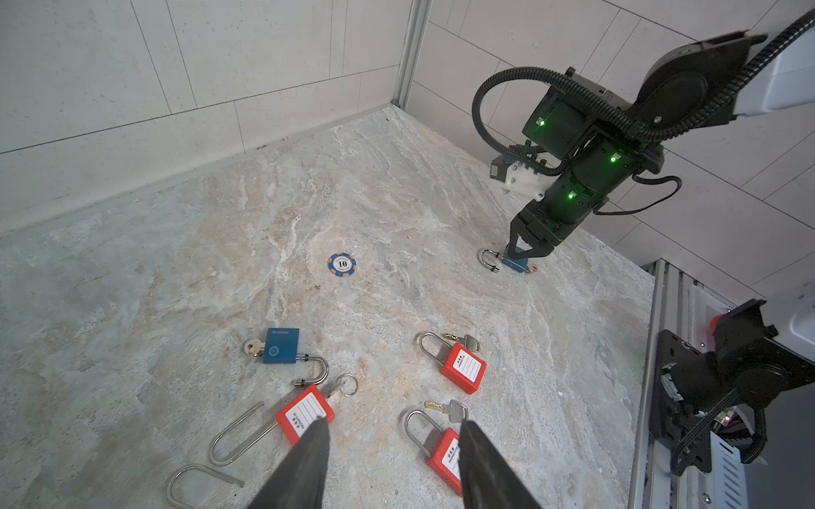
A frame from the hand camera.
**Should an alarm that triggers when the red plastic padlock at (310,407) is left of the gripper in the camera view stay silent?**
no

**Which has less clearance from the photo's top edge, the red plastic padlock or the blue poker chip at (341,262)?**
the blue poker chip

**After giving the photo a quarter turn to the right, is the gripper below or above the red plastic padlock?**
below

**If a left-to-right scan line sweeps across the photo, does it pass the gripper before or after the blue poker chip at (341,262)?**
after

